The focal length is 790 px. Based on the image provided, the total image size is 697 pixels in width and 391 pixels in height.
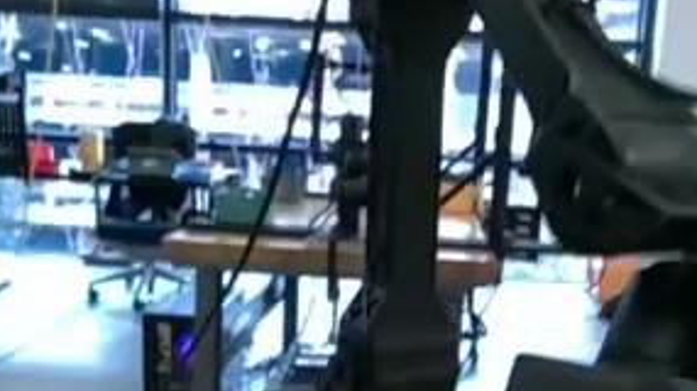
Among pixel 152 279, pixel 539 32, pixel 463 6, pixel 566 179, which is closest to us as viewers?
pixel 566 179

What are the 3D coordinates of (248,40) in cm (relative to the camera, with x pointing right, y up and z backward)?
(-49.4, 76.9, -414.3)

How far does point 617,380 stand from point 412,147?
0.29 m

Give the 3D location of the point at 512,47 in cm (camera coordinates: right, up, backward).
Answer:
(7.7, 6.8, -37.4)

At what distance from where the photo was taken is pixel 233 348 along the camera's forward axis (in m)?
2.18

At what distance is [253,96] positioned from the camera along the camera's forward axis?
4.15m

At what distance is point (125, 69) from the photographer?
420.0 cm

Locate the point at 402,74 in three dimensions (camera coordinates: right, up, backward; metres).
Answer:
(0.034, 0.072, -0.490)

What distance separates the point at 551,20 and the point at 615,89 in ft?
0.19

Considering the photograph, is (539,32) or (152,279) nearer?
(539,32)

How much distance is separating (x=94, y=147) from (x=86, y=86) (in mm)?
501

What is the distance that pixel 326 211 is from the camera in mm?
2137

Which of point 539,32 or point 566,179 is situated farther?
point 539,32

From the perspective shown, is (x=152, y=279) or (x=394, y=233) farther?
(x=152, y=279)

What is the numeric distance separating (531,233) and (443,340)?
176.9cm

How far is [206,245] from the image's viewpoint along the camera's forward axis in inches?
69.65

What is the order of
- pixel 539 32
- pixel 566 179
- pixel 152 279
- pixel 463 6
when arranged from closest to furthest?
pixel 566 179
pixel 539 32
pixel 463 6
pixel 152 279

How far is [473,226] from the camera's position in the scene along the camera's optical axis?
7.093 feet

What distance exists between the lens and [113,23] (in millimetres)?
4198

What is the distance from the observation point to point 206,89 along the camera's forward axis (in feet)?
13.64

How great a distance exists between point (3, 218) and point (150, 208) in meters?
1.01

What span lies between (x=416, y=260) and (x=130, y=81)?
12.829ft

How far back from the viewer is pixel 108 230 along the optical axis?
370.5cm
